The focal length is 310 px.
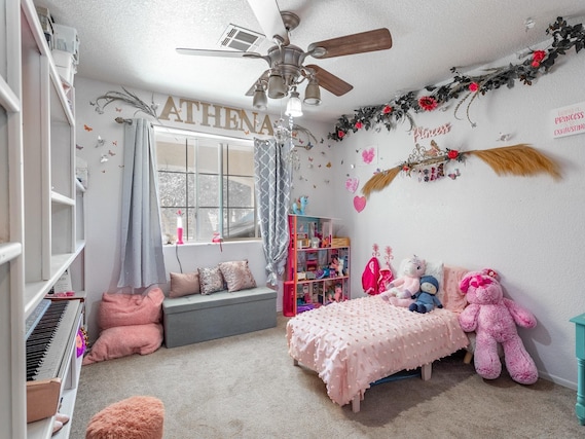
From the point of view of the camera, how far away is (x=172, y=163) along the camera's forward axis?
3.49 m

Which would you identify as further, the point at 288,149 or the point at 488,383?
the point at 288,149

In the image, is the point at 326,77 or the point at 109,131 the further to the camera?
the point at 109,131

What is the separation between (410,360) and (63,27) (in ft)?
9.82

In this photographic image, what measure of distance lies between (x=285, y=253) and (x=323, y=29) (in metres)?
2.41

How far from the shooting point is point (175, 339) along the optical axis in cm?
293

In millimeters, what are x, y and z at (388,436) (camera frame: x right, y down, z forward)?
(536, 1211, 1722)

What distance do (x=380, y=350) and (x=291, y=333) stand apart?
73cm

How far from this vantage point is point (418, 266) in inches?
113

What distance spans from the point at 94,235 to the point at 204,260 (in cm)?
105

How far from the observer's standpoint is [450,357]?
8.67 feet

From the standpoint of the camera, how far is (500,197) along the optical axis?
2.47 metres

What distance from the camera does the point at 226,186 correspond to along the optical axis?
3.73 metres

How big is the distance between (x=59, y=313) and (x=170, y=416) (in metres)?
0.90

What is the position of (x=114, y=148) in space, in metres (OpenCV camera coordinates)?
(-1.70, -0.68, 3.08)

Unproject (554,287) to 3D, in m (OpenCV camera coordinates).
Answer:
(1.88, 0.49, 2.16)

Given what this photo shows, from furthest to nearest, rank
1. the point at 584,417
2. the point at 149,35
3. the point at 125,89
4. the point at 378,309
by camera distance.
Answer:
the point at 125,89 → the point at 378,309 → the point at 149,35 → the point at 584,417

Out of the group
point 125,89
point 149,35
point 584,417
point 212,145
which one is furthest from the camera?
point 212,145

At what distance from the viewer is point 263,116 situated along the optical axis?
12.5ft

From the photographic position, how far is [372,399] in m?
2.09

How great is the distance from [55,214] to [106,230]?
59.0 inches

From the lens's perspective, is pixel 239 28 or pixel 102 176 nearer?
pixel 239 28

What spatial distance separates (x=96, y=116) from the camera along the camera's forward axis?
3003 mm
